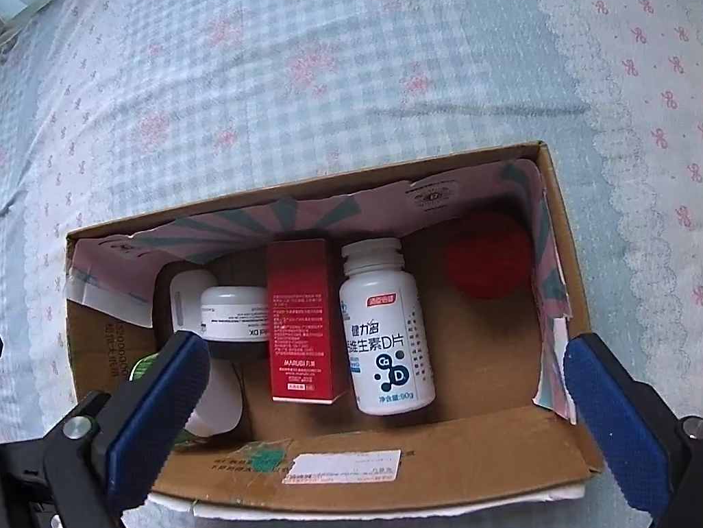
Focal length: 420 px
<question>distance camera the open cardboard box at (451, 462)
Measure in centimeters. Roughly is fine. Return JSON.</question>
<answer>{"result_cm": 19}</answer>
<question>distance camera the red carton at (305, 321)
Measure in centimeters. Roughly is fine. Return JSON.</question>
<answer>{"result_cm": 25}</answer>
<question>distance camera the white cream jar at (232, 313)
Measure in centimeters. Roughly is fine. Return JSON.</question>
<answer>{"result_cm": 25}</answer>
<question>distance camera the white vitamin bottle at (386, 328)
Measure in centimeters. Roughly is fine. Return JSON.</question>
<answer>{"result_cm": 23}</answer>
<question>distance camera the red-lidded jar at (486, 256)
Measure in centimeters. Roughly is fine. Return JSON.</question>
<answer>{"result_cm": 24}</answer>
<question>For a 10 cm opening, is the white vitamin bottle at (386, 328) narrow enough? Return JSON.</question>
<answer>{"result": true}</answer>
